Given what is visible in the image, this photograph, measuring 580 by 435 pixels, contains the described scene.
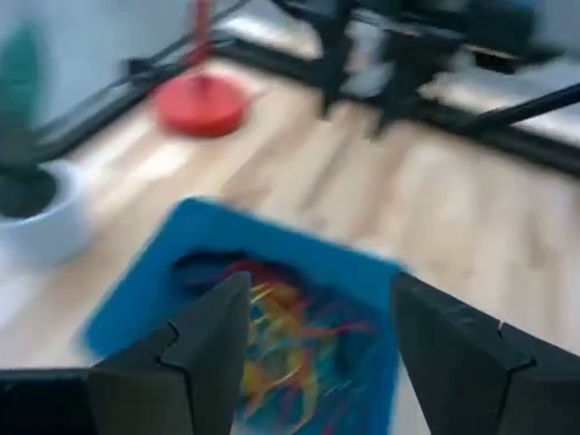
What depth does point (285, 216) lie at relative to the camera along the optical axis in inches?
20.44

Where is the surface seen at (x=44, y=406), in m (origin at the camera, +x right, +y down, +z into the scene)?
(-0.022, 0.017, 0.035)

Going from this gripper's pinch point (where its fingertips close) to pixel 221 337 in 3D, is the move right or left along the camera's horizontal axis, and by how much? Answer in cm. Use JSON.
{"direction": "left", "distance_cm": 2.2}

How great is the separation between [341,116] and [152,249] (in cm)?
41.0

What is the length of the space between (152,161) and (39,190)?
18.6cm

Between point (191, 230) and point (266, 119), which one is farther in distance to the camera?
point (266, 119)

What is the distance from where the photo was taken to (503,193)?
588mm

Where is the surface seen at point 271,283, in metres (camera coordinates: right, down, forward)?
(-0.021, 0.072, 0.426)

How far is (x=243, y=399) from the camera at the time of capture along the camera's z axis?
1.163ft

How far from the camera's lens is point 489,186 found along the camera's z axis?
1.954ft

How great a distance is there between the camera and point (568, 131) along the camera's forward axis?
694mm

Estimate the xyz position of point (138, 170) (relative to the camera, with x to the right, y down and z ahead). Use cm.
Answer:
(-21.3, -6.5, 54.8)

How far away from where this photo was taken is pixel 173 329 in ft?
0.234

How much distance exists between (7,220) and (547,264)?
63.3 centimetres

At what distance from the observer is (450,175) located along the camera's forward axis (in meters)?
0.604

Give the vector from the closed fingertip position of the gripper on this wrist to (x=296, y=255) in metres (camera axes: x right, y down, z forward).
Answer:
(-0.002, 0.022, 0.325)

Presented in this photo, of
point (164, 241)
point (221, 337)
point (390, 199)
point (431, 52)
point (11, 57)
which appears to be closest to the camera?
point (221, 337)

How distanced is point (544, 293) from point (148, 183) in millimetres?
529

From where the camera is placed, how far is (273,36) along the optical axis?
796 millimetres

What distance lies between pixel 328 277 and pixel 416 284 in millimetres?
344

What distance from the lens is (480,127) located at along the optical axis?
26.69 inches

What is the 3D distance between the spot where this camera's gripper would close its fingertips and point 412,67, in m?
0.230

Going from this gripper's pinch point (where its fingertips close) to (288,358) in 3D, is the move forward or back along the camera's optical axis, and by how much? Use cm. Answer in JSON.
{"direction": "forward", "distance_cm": 27.0}

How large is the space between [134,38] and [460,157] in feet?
1.950

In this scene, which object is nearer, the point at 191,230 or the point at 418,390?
the point at 418,390

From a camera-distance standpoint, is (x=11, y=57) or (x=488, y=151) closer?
(x=11, y=57)

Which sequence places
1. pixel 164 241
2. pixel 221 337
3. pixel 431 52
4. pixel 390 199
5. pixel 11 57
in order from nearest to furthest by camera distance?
pixel 221 337
pixel 431 52
pixel 11 57
pixel 164 241
pixel 390 199
